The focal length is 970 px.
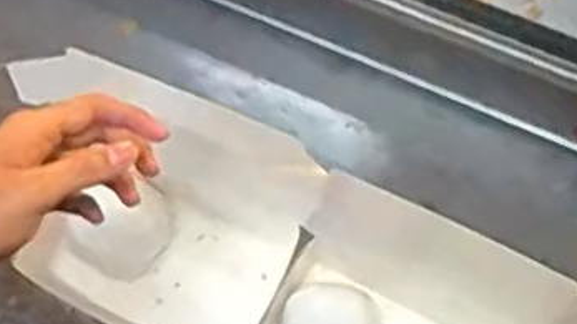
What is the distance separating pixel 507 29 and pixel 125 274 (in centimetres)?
34.3

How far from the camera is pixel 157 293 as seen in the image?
0.758 metres

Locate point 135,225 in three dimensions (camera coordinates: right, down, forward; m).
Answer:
(-0.118, 0.049, 0.754)

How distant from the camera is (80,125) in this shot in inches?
20.91

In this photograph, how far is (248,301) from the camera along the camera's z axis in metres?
0.759

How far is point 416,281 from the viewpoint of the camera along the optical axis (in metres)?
0.744

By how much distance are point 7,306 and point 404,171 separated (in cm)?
33.5

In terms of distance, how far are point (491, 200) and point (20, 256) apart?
37.0cm

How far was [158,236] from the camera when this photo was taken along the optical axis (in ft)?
2.487

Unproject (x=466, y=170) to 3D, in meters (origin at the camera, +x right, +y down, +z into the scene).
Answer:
(0.144, 0.007, 0.780)

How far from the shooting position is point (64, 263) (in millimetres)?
745

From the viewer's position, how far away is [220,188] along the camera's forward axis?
756 mm

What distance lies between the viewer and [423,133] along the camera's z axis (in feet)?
2.611

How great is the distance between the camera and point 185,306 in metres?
0.759

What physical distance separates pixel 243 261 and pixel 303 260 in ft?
0.169

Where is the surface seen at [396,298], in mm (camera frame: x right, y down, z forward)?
(84, 107, 751)

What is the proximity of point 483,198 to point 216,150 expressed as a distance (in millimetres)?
225
